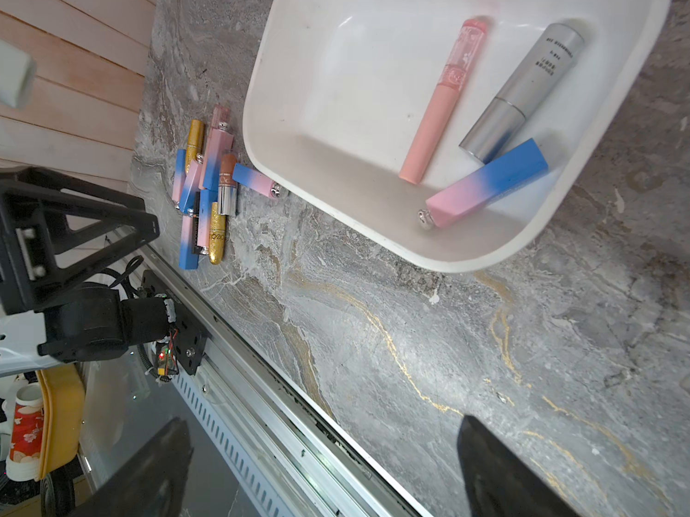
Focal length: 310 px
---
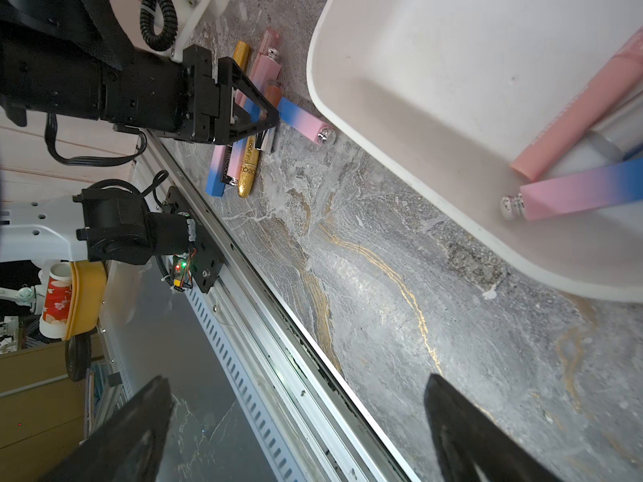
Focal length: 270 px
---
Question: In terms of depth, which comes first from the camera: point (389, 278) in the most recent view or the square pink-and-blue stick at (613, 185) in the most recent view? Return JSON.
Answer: {"result": "square pink-and-blue stick at (613, 185) in the most recent view"}

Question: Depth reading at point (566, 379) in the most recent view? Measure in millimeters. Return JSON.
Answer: {"result_mm": 176}

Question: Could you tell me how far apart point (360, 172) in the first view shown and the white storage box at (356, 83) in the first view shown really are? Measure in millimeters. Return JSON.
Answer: {"result_mm": 77}

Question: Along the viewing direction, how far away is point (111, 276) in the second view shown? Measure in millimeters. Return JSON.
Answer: {"result_mm": 679}

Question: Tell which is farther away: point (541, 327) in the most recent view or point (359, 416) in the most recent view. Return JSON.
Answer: {"result": "point (359, 416) in the most recent view"}

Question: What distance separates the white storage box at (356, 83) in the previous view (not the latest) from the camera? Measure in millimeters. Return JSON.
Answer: {"result_mm": 282}

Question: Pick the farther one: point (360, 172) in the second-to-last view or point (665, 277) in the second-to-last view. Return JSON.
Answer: {"result": "point (360, 172) in the second-to-last view"}

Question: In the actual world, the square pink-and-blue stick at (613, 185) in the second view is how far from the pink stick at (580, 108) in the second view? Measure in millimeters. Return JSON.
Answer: {"result_mm": 43}

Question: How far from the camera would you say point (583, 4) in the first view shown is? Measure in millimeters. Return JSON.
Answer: {"result_mm": 190}

